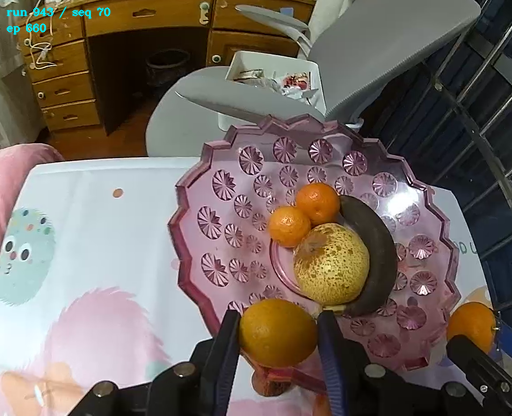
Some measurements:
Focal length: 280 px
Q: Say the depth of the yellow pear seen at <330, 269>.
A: roughly 201 millimeters
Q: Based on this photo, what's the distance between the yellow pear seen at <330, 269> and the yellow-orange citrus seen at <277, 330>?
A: roughly 118 millimeters
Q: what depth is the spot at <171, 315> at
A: roughly 221 millimeters
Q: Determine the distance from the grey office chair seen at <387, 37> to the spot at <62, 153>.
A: roughly 1372 millimeters
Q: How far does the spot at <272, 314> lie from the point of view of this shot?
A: roughly 98 millimeters
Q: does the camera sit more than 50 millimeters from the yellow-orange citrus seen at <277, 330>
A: yep
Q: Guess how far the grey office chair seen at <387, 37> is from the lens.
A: roughly 400 millimeters
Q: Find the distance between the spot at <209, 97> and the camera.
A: roughly 362 millimeters
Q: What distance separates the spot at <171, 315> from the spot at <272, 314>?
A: roughly 156 millimeters
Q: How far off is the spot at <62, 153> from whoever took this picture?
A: roughly 1100 millimeters
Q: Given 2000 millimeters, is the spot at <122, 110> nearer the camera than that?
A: yep
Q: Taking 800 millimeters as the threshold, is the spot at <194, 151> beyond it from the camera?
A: nope
